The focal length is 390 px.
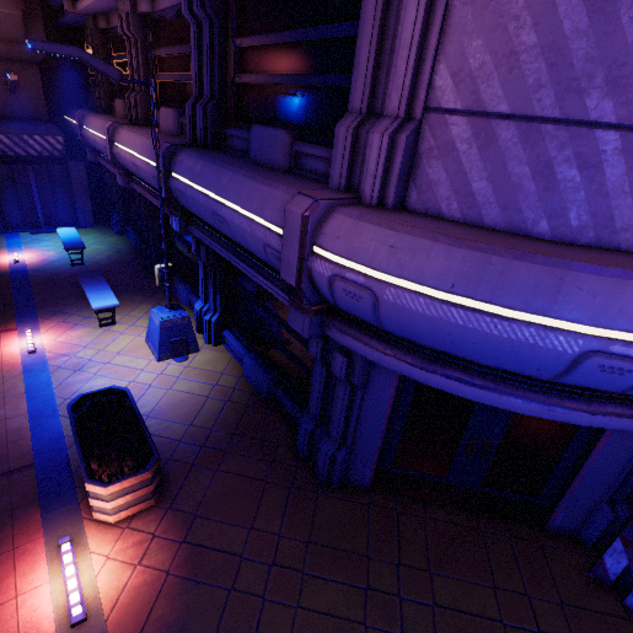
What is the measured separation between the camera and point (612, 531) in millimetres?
6114

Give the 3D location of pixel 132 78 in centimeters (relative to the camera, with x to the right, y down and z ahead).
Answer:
(-535, -687, 1127)

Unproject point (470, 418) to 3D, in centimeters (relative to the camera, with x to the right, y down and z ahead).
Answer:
(224, 151, 586)

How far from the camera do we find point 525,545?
6.20 metres

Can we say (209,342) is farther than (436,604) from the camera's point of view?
Yes

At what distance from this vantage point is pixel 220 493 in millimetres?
6280

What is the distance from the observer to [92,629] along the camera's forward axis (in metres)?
4.43

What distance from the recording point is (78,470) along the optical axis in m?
6.31

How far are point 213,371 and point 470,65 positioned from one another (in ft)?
24.6

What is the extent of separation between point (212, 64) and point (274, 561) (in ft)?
27.9

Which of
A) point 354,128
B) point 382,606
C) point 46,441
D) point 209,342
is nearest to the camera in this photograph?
point 354,128

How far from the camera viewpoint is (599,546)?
6310 millimetres

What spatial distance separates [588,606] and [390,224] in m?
5.93

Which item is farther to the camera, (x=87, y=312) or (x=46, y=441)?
(x=87, y=312)

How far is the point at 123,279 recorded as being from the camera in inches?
511

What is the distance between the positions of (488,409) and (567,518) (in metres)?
2.40

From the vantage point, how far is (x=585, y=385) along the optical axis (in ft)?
12.3

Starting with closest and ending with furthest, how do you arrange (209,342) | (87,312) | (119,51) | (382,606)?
(382,606)
(209,342)
(87,312)
(119,51)

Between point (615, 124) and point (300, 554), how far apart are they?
20.0ft

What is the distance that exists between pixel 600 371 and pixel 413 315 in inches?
63.5

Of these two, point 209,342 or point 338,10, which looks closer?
point 338,10

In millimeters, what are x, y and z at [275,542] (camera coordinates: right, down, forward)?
(-610, 3335, 5685)

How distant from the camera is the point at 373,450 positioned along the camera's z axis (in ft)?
20.7
